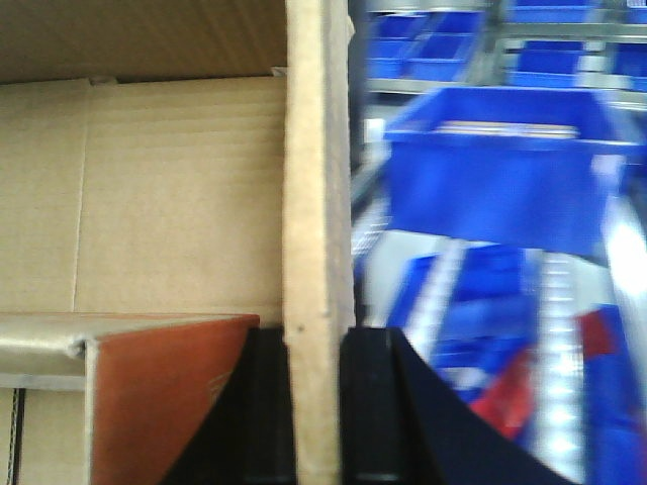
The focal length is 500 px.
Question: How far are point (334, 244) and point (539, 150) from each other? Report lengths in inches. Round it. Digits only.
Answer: 25

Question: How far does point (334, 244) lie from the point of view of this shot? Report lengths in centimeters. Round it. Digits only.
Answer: 10

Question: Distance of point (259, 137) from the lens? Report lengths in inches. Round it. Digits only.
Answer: 11

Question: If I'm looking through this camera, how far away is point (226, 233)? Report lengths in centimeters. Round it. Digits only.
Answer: 28

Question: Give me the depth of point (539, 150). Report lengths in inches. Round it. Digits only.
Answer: 26

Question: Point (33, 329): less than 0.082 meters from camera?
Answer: No.

